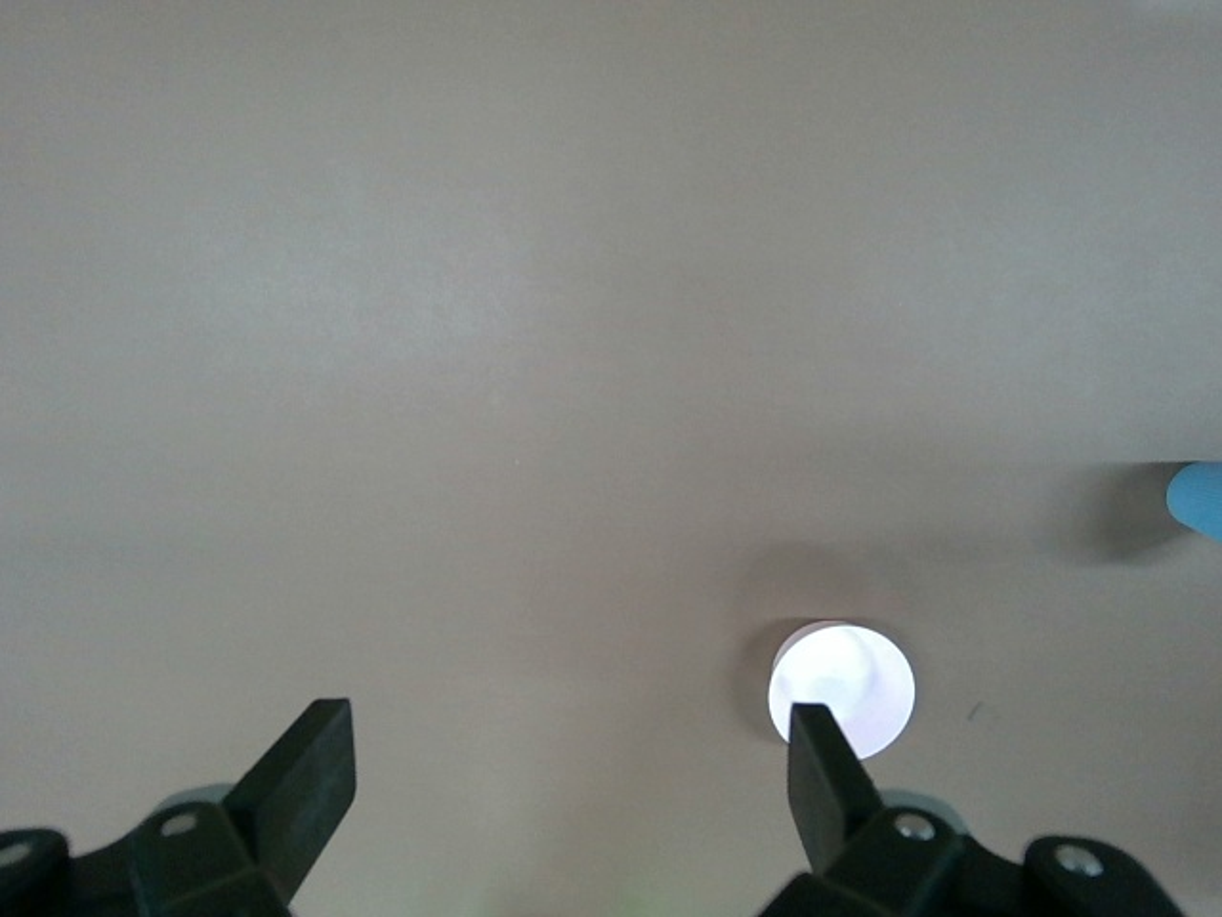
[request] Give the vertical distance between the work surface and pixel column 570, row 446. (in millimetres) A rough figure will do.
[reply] 0
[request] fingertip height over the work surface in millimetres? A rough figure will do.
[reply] 460
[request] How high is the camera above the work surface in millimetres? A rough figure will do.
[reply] 612
